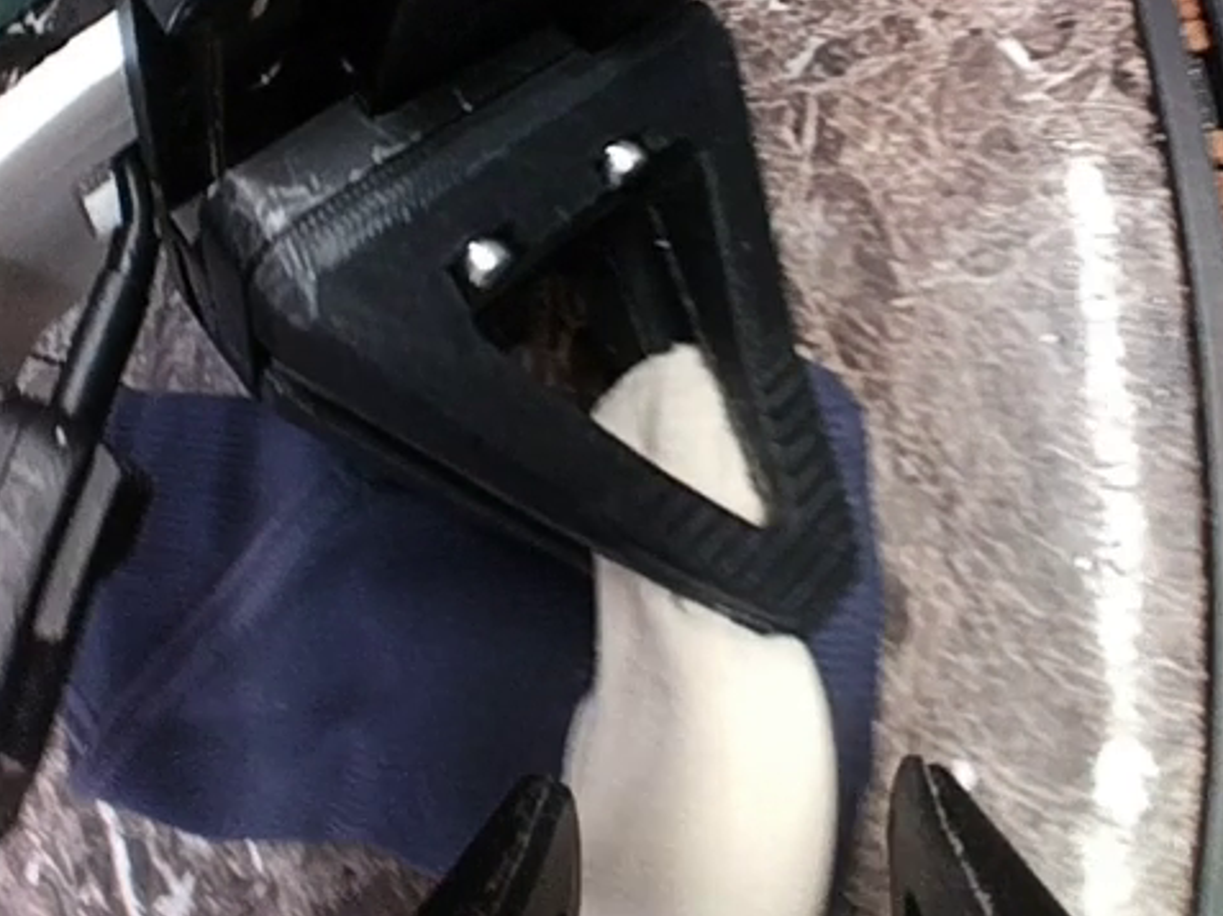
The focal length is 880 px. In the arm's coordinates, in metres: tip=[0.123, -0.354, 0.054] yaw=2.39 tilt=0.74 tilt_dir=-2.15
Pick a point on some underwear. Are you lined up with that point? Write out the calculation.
Underwear: at (326, 650)
Where the gripper would land if lowered vertically: (739, 805)
Error right in the picture ~ -0.082 m
Error up in the picture ~ 0.015 m
Picture right, in the arm's axes = (cos(yaw), sin(yaw)) = (cos(2.39), sin(2.39)) = (-0.731, 0.683)
Picture up, in the arm's axes = (-sin(yaw), cos(yaw)) = (-0.683, -0.731)
Move = error right * picture right + error up * picture up = -0.082 * (-0.731, 0.683) + 0.015 * (-0.683, -0.731) = (0.050, -0.067) m
Target = tip + move = (0.123, -0.354) + (0.050, -0.067) = (0.173, -0.421) m
Distance to move = sqrt(0.050**2 + (-0.067)**2) = 0.084 m
Lined up (within 0.02 m)? 0.084 >= 0.02, so no
